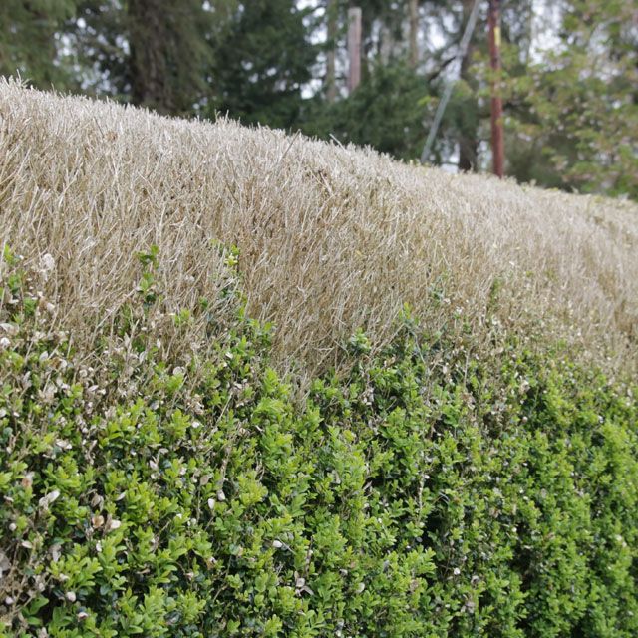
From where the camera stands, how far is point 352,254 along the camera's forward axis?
3346 mm

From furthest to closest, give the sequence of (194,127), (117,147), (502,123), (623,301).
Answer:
1. (502,123)
2. (623,301)
3. (194,127)
4. (117,147)

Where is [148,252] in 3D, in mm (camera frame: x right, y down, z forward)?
(-638, -247, 2557)

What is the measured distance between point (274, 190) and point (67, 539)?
1.93 metres

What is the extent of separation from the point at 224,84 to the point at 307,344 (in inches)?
675

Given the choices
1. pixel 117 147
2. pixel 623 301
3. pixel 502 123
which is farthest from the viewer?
pixel 502 123

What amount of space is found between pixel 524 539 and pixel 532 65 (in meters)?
11.7

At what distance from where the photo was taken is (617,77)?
43.1 ft

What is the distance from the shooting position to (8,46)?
1023 cm

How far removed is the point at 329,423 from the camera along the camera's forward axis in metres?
2.84

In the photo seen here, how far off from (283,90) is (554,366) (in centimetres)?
1673

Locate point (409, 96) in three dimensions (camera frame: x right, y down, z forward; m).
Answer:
(2.15, -5.31, 16.31)

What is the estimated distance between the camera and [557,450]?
12.2 feet

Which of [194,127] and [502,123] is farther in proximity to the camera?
[502,123]

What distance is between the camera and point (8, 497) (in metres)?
1.77

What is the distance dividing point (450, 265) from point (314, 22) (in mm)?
17719

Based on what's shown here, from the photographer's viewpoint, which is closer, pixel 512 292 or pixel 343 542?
pixel 343 542

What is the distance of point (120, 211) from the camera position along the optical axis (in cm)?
269

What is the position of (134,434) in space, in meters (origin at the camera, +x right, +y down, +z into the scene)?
(-0.56, 0.35, 2.08)

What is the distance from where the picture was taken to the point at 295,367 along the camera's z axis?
9.16 feet

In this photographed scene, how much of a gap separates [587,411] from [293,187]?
2.14m

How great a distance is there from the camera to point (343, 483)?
2.58 m

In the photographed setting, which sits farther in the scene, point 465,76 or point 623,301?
point 465,76
